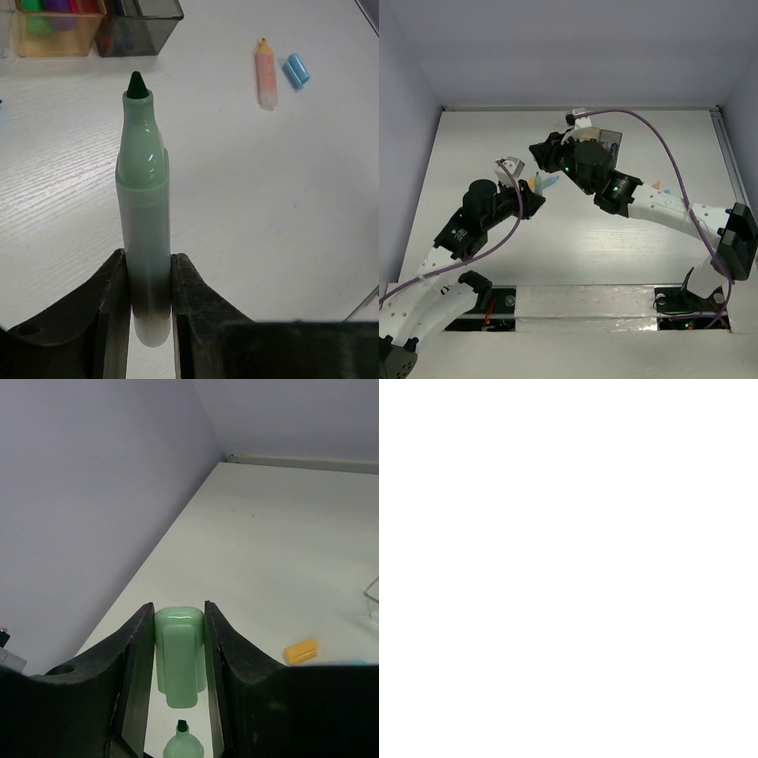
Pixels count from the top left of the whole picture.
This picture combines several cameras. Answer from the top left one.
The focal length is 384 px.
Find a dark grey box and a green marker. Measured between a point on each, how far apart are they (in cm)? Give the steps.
Dark grey box: pixel (140, 17), depth ≈ 37.0 cm
Green marker: pixel (144, 182), depth ≈ 9.3 cm
Offset in the image plane ≈ 18.8 cm
Depth offset = 37.0 − 9.3 = 27.7 cm
Straight-line distance = √(offset in the image plane² + depth offset²) = √(18.8² + 27.7²) = 33.5 cm
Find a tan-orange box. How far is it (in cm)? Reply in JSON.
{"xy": [57, 25], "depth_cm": 34.7}
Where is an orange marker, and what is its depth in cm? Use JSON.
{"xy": [267, 73], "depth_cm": 49.4}
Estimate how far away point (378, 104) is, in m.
0.583
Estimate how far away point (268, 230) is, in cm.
43.2
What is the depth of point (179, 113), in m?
0.430
